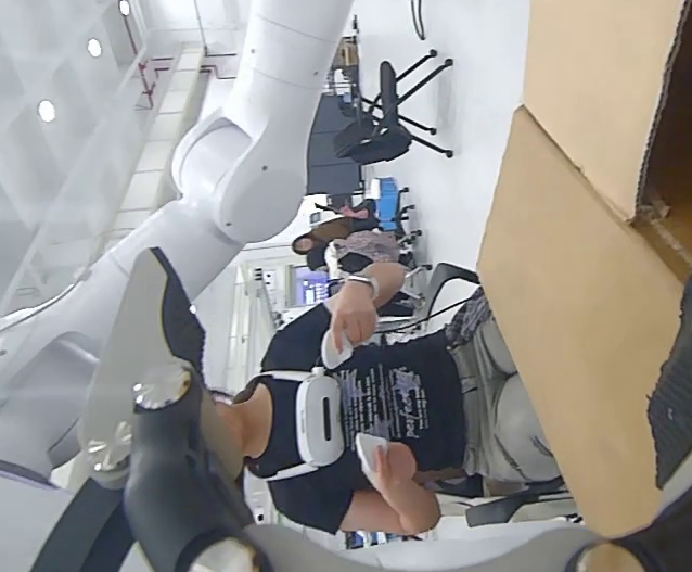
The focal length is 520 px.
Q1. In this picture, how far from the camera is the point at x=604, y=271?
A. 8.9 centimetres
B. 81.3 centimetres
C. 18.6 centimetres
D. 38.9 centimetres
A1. C

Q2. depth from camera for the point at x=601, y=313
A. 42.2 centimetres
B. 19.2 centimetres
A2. B

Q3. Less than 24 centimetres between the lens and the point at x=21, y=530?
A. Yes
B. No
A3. B

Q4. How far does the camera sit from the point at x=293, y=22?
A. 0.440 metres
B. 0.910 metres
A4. A

